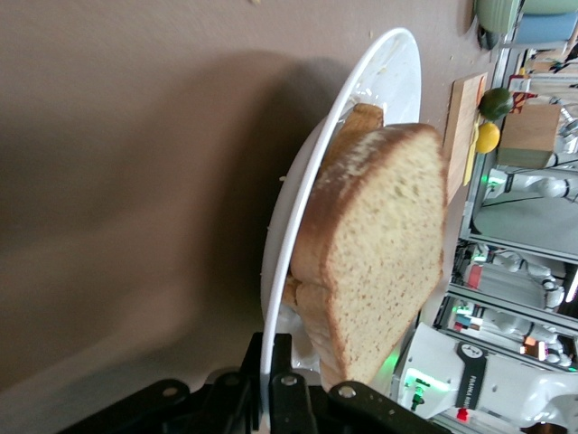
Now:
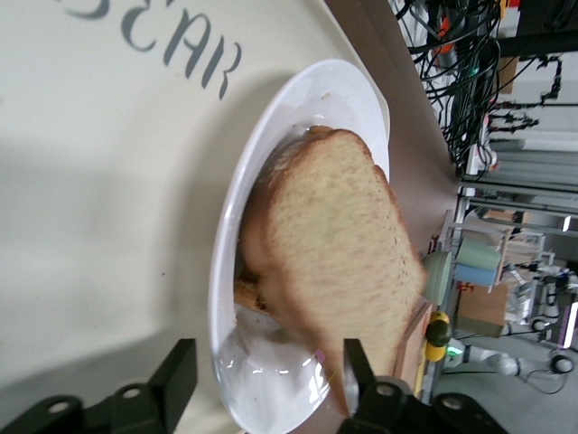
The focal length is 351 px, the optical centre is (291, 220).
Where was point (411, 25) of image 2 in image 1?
out of view
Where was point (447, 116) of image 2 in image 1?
out of view
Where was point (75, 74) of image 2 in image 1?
out of view
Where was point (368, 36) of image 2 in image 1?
out of view
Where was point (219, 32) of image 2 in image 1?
out of view
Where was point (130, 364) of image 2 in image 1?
out of view
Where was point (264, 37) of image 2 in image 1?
out of view
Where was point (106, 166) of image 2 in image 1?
out of view
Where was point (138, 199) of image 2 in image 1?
out of view
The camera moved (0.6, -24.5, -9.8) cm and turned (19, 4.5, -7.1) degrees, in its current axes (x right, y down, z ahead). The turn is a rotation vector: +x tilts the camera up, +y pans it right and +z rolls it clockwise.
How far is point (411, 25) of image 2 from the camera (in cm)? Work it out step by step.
Same point in image 1: out of view, so can't triangulate
Depth ≈ 42.1 cm
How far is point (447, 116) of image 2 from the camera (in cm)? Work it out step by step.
Same point in image 1: out of view, so can't triangulate
Depth ≈ 77.8 cm
